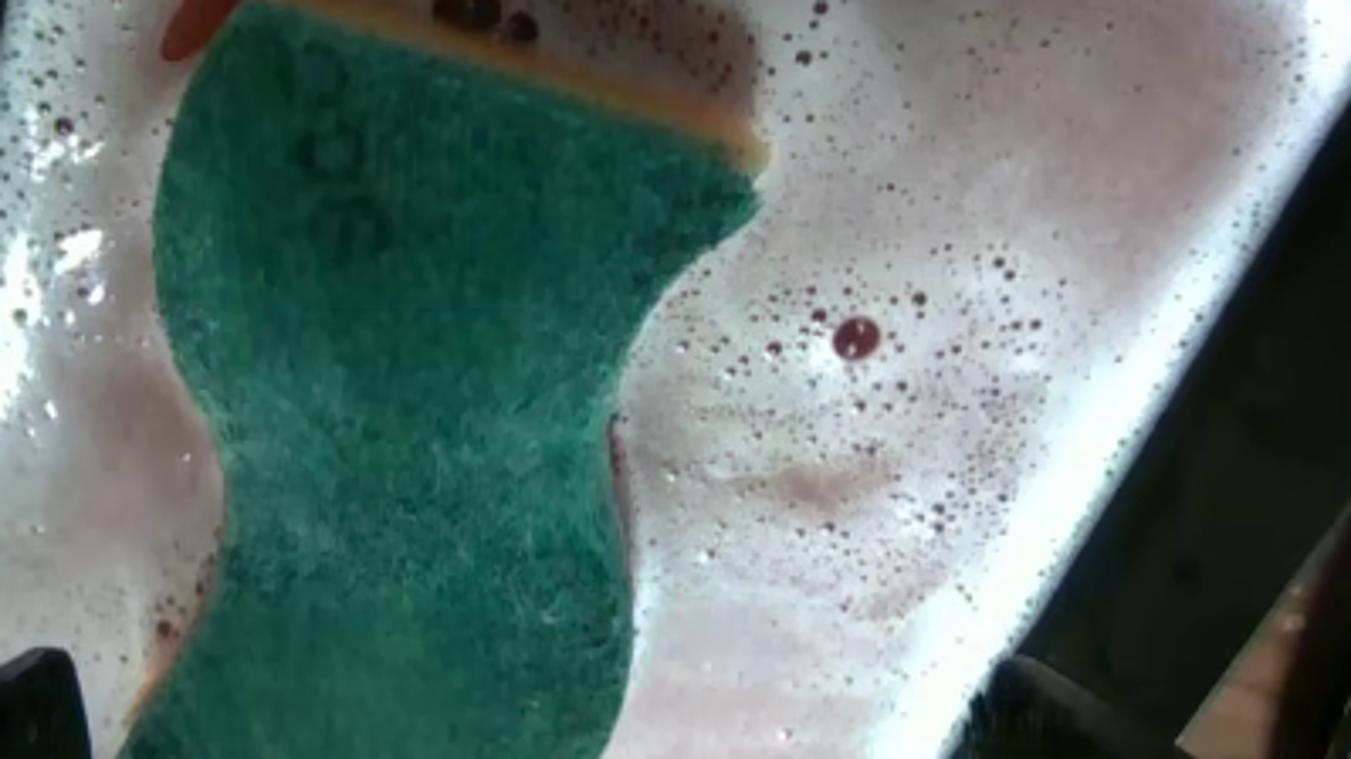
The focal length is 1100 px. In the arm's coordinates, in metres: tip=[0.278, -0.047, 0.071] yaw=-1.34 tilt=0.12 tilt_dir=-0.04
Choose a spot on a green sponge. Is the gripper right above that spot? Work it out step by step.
Green sponge: pixel (421, 404)
Spot straight below the gripper: (506, 441)
Error right in the image: about -0.011 m
Error up in the image: about 0.006 m
Image right, in the arm's axes = (cos(yaw), sin(yaw)) = (cos(-1.34), sin(-1.34)) = (0.229, -0.973)
Image up, in the arm's axes = (-sin(yaw), cos(yaw)) = (0.973, 0.229)
Move = error right * image right + error up * image up = -0.011 * (0.229, -0.973) + 0.006 * (0.973, 0.229) = (0.003, 0.012) m
Target = tip + move = (0.278, -0.047) + (0.003, 0.012) = (0.281, -0.035) m
Length of the move = sqrt(0.003^2 + 0.012^2) = 0.012 m
Lined up (within 0.02 m)? 0.012 < 0.02, so yes
